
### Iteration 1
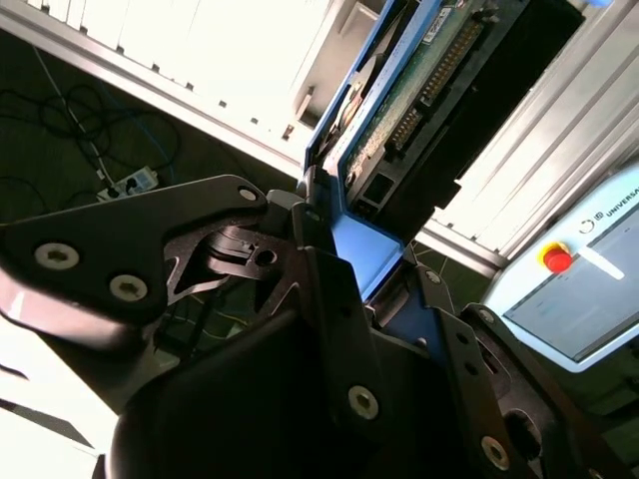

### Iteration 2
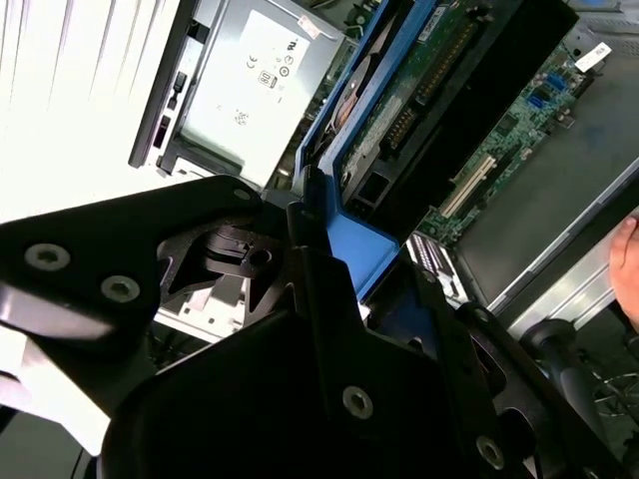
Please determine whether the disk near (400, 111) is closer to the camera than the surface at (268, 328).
no
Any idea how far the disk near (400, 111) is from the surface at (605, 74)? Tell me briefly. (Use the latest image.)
Best guess: 39.7 centimetres.
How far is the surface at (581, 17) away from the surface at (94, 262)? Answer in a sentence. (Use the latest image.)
My estimate is 44.3 centimetres.
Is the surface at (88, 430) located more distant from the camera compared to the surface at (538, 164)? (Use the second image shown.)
no
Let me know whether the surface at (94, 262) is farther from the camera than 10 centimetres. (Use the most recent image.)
no
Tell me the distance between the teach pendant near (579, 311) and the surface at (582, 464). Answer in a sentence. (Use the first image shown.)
That's roughly 55.0 centimetres.
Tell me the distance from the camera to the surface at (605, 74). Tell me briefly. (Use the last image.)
39.2 centimetres.
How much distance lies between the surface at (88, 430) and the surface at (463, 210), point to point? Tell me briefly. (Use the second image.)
Just about 47.0 centimetres.
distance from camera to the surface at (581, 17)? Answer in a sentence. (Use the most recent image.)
I'd say 35.1 centimetres.
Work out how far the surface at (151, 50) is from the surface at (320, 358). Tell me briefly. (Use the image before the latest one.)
About 45.4 centimetres apart.
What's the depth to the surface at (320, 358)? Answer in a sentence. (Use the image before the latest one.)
The surface at (320, 358) sits about 7.1 centimetres away.
